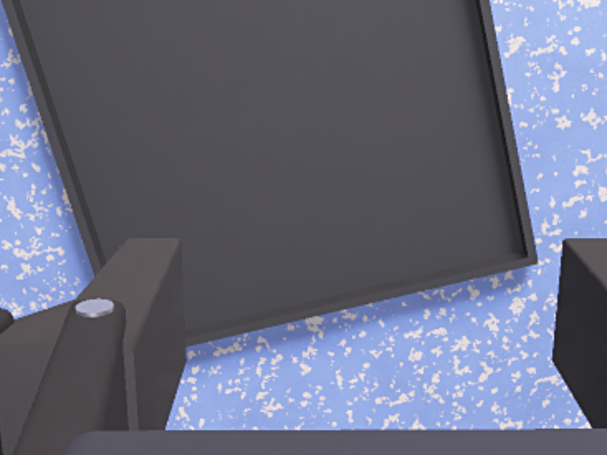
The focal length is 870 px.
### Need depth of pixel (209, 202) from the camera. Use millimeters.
Its depth is about 414 millimeters.

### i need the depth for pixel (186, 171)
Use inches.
I'd estimate 16.1 inches.

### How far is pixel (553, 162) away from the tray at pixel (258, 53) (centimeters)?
Approximately 14.8 centimeters.

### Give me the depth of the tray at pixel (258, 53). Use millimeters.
The depth is 394 millimeters.

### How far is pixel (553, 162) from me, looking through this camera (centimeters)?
Pixel (553, 162) sits about 41.0 centimeters away.

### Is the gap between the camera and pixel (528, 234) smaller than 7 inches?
no

